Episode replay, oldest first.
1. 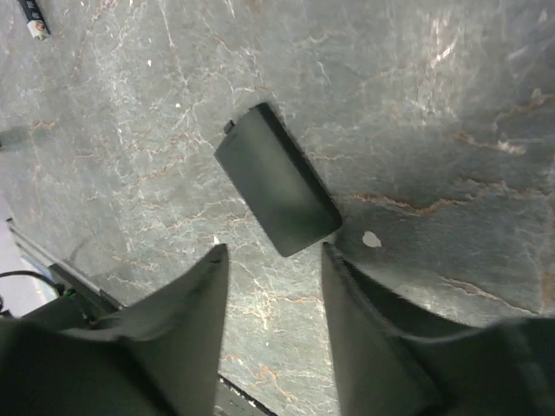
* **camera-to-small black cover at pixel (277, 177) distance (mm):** 148
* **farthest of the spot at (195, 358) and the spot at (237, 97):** spot at (237, 97)
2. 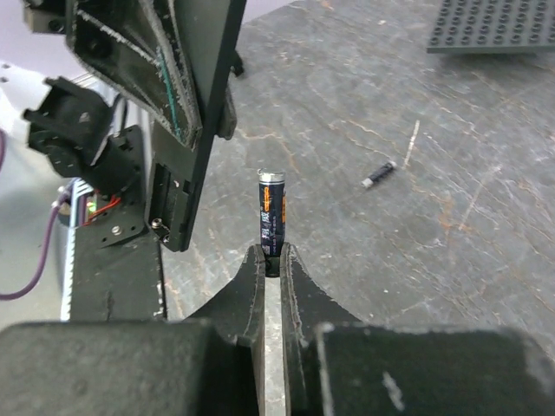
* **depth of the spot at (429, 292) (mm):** 333
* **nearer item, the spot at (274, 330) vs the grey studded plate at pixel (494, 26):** spot at (274, 330)
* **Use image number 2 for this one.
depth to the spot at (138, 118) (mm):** 585
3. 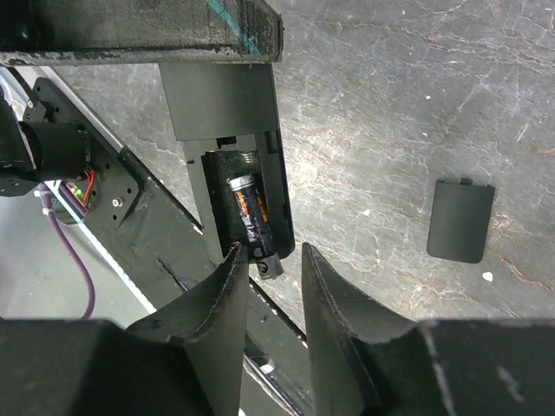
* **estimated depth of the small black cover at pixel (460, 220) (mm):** 266
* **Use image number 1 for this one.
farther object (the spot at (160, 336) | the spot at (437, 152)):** spot at (437, 152)
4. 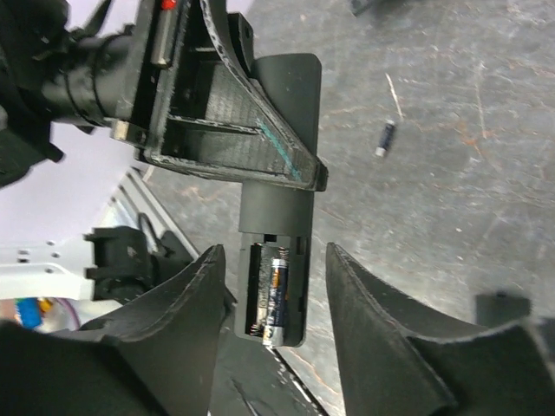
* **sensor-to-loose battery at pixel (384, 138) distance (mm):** 410
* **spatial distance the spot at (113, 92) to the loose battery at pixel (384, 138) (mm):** 289
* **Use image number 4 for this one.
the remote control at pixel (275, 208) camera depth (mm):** 190
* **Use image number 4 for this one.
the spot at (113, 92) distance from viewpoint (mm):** 214
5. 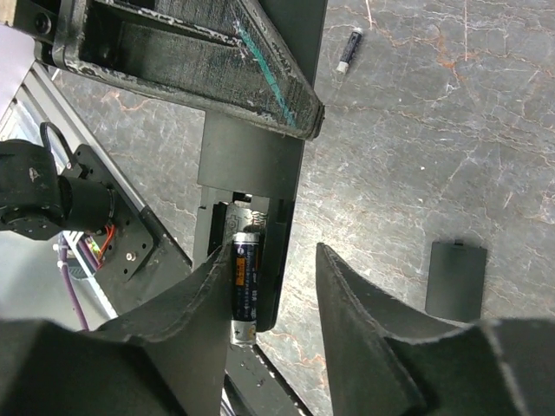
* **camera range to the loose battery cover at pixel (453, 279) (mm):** 280
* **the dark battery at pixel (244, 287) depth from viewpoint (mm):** 141
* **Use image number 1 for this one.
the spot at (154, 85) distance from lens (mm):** 189
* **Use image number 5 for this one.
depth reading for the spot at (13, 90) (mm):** 606
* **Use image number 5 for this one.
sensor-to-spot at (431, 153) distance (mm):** 303
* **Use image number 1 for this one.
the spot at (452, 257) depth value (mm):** 117
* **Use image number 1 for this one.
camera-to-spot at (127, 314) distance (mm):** 81
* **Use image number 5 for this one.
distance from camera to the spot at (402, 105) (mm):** 317
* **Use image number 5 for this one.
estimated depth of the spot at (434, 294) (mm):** 285
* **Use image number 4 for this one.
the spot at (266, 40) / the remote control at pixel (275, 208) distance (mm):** 492
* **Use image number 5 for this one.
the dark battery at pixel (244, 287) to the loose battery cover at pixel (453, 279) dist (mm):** 201
